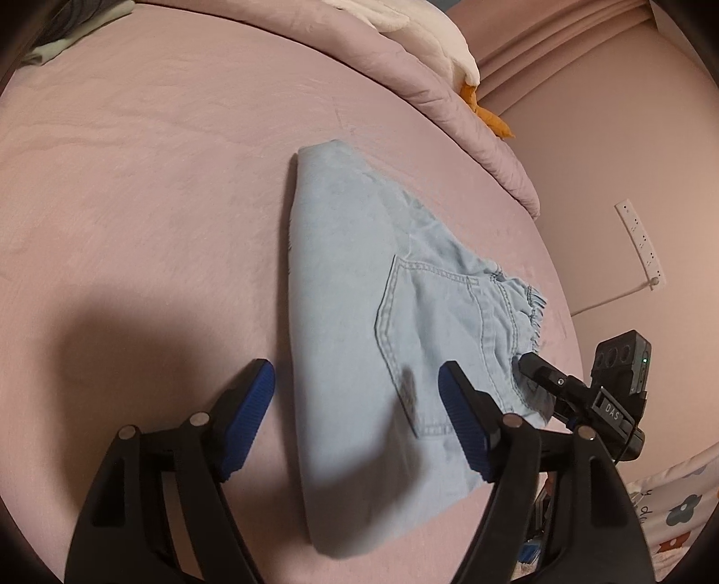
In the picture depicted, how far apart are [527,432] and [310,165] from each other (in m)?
0.166

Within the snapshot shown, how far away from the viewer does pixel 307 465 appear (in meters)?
0.086

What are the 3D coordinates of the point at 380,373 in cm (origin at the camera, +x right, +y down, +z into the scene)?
(0.9, 3.6, 11.5)

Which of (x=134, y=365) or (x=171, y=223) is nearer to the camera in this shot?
(x=134, y=365)

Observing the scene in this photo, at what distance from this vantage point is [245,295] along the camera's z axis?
0.116m

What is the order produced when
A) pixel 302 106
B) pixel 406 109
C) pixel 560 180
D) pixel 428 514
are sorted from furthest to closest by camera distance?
pixel 560 180 → pixel 406 109 → pixel 302 106 → pixel 428 514

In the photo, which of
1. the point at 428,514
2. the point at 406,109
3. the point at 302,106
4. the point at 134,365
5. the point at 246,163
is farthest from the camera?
the point at 406,109

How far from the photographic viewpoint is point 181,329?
0.091m

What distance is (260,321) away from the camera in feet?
0.380

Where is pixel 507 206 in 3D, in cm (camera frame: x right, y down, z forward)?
(38.8, -22.3, 61.9)

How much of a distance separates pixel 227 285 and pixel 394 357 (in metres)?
0.083

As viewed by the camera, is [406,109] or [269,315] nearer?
[269,315]

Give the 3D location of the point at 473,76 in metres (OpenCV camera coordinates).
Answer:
(0.343, -0.649, 0.578)

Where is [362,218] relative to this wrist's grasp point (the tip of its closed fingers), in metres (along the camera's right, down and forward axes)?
(0.001, -0.075, 0.015)

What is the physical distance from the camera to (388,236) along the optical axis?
0.505 feet

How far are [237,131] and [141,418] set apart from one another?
0.178 metres

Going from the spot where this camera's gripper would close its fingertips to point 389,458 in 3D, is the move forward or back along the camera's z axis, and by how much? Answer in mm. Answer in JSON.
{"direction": "back", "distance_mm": 31}

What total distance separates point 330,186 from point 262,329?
3.35 inches

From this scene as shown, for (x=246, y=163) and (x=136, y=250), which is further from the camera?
(x=246, y=163)

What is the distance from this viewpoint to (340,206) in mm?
141

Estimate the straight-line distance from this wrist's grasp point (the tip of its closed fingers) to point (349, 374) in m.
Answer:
0.024

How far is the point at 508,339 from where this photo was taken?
0.188m

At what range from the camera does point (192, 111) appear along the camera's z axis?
5.20 inches

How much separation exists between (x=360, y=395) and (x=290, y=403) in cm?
3.1

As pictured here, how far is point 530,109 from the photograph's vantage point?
106.6cm

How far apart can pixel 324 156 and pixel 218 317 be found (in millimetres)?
113

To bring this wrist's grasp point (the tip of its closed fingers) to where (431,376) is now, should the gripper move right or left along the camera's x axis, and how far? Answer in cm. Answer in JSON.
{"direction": "right", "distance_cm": 3.7}
